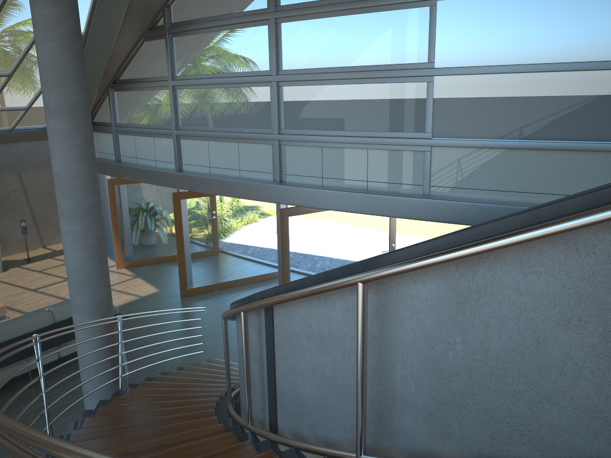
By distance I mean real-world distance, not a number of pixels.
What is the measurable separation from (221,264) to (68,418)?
437cm

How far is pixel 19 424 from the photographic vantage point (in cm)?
76

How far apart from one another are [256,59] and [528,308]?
291 inches

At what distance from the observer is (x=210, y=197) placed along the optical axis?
31.9ft

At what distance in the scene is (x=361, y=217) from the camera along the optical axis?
8708 mm

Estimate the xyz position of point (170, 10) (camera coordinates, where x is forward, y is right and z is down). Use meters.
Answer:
(9.24, -2.36, -3.82)

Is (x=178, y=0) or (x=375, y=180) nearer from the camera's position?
(x=375, y=180)

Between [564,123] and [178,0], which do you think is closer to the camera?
[564,123]

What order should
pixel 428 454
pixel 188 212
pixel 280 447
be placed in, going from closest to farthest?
pixel 428 454
pixel 280 447
pixel 188 212

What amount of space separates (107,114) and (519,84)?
28.8 ft

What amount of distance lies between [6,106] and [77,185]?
22.5ft

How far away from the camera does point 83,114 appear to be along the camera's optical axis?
4.69 metres

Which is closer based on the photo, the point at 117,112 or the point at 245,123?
the point at 245,123

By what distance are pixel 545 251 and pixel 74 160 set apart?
4.27m

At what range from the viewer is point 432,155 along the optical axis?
6.94 metres

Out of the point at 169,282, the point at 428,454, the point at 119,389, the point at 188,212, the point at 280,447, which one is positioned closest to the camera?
the point at 428,454

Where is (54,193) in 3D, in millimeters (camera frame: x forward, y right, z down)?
(13366, -6338, -897)

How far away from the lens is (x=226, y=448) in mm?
2656

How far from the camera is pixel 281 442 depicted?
258 cm

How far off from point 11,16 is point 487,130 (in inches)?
274

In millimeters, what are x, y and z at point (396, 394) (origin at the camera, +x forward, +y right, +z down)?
(1986, 342, 622)

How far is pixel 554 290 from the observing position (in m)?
1.47

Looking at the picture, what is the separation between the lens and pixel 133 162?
11.1 meters
